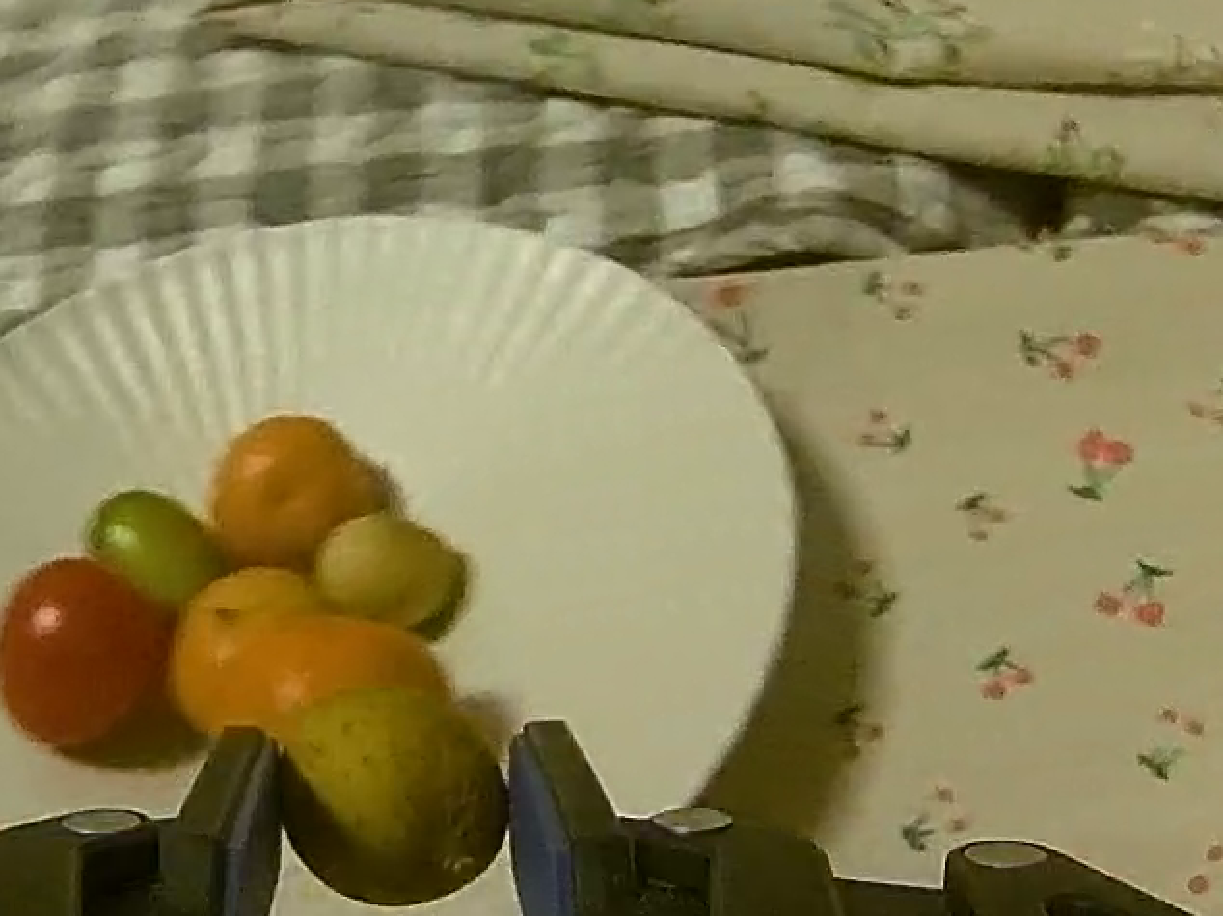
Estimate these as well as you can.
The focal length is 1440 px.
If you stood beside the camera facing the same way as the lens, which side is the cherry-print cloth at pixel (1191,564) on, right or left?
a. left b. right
b.
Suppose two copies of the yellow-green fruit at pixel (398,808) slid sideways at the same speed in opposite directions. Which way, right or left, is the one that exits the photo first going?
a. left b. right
a.
